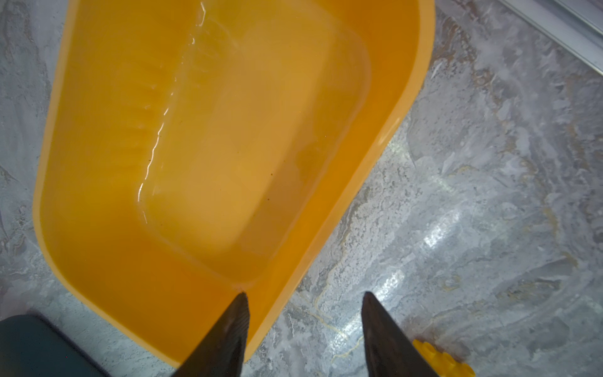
The distance from the camera to pixel column 276, row 345 is 20 centimetres.
The image puts pixel column 160, row 215 at a depth of 19 centimetres.
distance from pixel column 163, row 120 to pixel column 102, row 288 is roughly 12 centimetres
